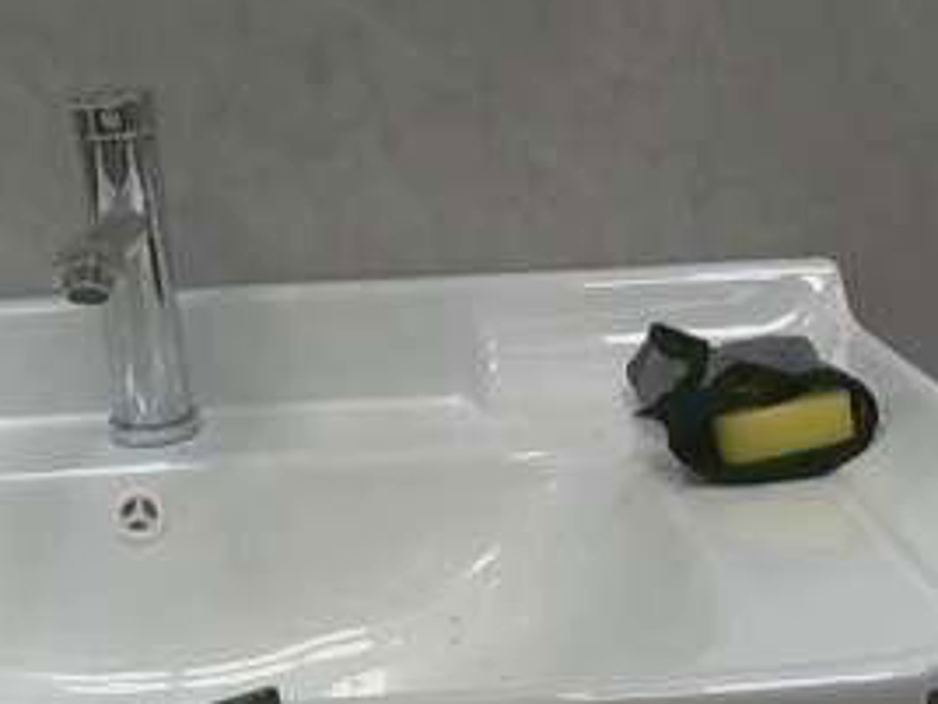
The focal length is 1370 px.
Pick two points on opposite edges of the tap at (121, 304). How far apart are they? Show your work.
Actual size ≈ 19.1 cm
Opposite edges: (91, 97), (142, 447)
Size in the image = √((142 - 91)² + (447 - 97)²) = 354 px
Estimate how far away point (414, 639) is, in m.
0.707
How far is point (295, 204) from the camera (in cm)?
80.9
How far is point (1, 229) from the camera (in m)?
0.797
